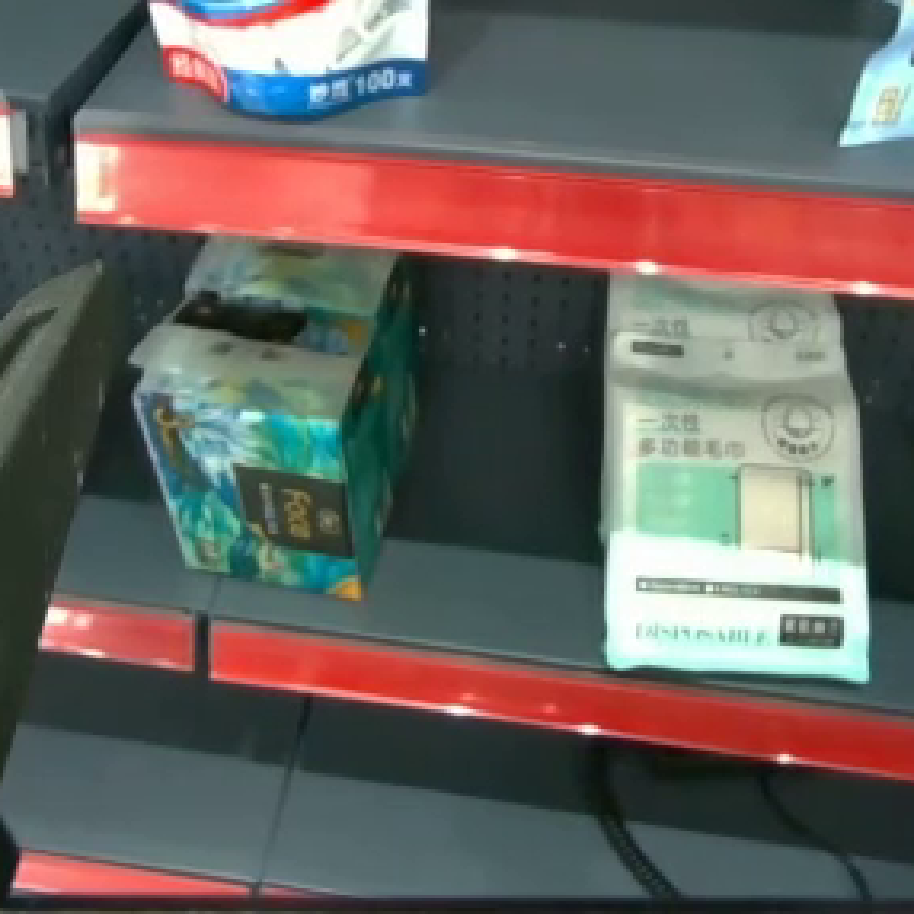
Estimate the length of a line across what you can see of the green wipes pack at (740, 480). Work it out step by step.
True span ≈ 16.6 cm
Endpoints: (604, 476), (856, 484)
Apparent span = sqrt((856 - 604)^2 + (484 - 476)^2) = 252 px
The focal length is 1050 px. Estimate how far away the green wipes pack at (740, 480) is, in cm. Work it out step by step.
Depth = focal length * true span / apparent span = 1050 * 16.6 / 252 = 69.2 cm
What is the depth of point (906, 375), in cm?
83.4
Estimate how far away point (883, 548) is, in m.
0.762
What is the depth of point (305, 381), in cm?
61.0
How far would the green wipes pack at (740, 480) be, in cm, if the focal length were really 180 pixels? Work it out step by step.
Depth = focal length * true span / apparent span = 180 * 16.6 / 252 = 11.9 cm
